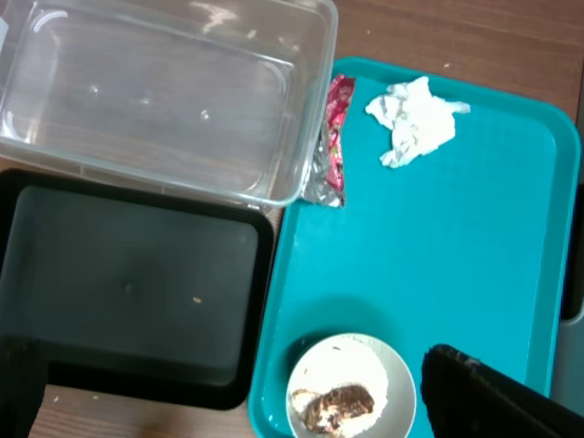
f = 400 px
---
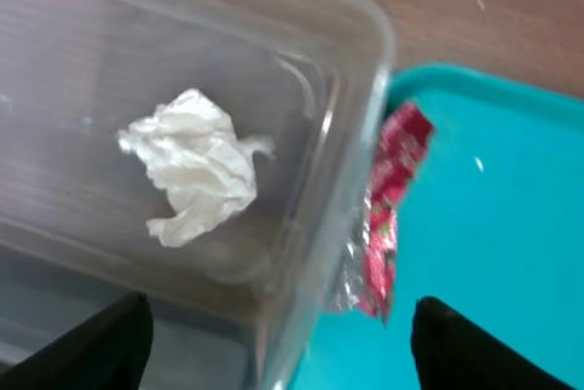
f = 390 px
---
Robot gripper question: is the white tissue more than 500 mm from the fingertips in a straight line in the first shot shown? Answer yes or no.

No

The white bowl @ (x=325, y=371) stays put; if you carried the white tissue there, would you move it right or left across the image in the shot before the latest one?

Left

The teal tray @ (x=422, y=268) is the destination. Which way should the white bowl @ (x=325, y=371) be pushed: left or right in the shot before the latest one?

Right

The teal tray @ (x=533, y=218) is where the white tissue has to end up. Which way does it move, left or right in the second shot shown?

Right

